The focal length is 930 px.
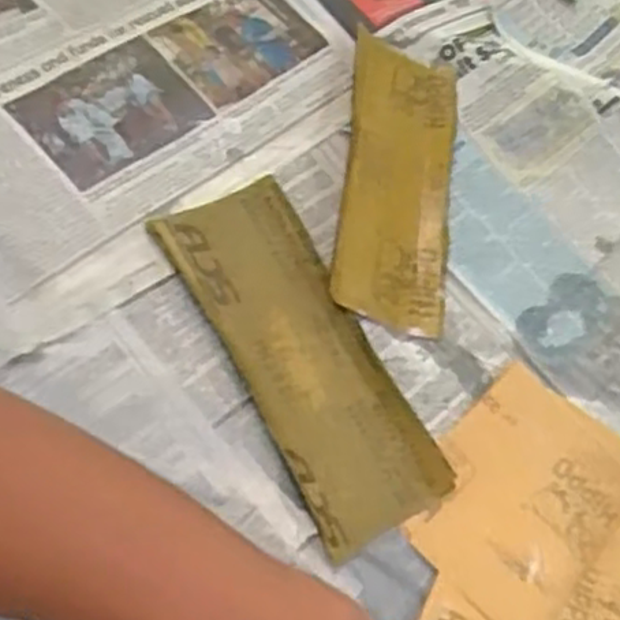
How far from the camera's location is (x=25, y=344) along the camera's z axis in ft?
1.762

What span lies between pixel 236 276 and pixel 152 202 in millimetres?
70

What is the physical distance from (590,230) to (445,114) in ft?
0.466

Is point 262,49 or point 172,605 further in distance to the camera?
point 262,49

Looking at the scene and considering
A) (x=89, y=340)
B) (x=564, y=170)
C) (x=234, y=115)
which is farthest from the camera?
(x=564, y=170)

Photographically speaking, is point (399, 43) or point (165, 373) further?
point (399, 43)

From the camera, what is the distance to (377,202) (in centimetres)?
62.1

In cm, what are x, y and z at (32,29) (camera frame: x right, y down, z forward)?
(-18.5, -18.8, 62.2)

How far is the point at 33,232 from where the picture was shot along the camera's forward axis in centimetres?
56.2

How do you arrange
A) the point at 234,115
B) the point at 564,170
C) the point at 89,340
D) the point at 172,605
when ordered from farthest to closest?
the point at 564,170, the point at 234,115, the point at 89,340, the point at 172,605

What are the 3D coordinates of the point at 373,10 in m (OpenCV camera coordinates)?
(0.048, -0.231, 0.694)

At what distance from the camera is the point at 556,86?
0.717 m

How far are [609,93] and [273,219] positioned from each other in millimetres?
319

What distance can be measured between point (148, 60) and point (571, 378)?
36.1cm

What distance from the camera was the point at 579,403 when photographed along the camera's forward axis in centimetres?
62.4

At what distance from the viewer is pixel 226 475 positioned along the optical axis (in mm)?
543

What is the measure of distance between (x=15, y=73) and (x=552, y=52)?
42.7cm

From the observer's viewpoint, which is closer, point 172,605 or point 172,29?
point 172,605

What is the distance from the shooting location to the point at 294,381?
572mm

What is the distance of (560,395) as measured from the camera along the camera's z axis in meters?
0.621

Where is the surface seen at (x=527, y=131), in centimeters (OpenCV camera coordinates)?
(17.1, -13.9, 70.9)

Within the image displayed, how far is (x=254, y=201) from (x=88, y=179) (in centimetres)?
10.4

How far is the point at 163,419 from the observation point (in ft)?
1.794
